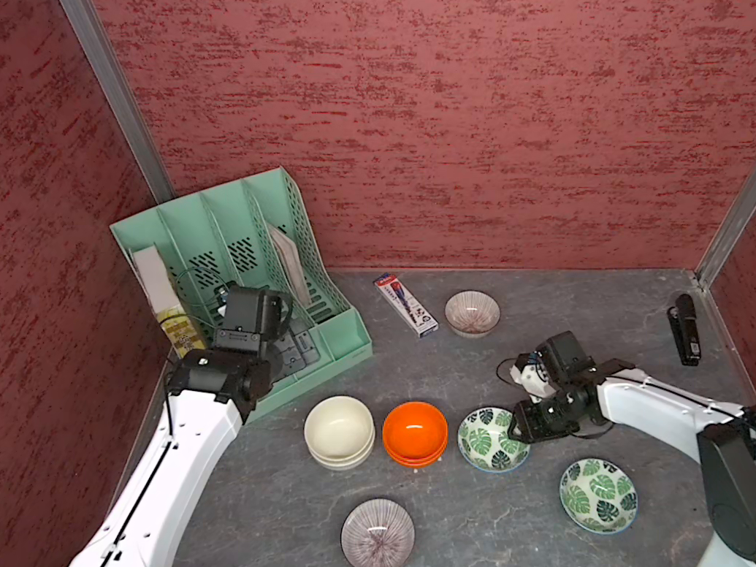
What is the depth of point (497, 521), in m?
0.874
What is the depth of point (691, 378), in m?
1.054
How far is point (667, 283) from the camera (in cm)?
122.0
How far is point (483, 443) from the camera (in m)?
0.949
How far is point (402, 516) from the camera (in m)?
0.830
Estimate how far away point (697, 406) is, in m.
0.561
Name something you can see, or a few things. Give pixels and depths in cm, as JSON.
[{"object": "orange bowl", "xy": [414, 435], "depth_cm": 92.8}, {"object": "cream bowl", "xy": [340, 429], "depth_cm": 92.7}, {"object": "striped bowl front", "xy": [378, 535], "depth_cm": 84.3}, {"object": "black stapler", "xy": [682, 316], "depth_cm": 113.6}]
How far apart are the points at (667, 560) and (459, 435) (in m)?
0.380
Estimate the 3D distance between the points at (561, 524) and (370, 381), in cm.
43.6
